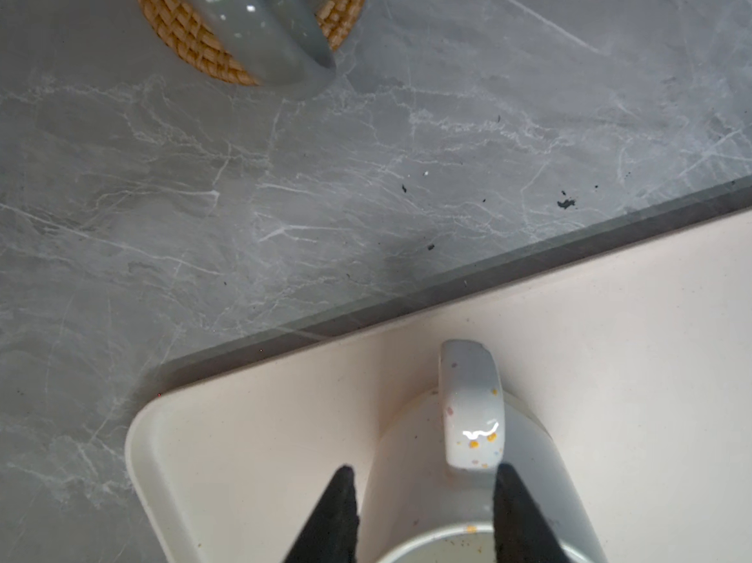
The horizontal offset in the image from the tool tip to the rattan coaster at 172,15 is 10.7 cm left.
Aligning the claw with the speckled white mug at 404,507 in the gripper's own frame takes 0.5 cm left and 4.3 cm down.
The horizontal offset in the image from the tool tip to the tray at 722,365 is 14.6 cm right.
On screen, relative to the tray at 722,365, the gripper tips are lower.
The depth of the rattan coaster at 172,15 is 18.8 cm.
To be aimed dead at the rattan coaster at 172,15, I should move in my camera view up.
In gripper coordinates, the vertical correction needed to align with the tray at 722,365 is 5.6 cm down.
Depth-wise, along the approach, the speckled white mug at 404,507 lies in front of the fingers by 2.6 cm.
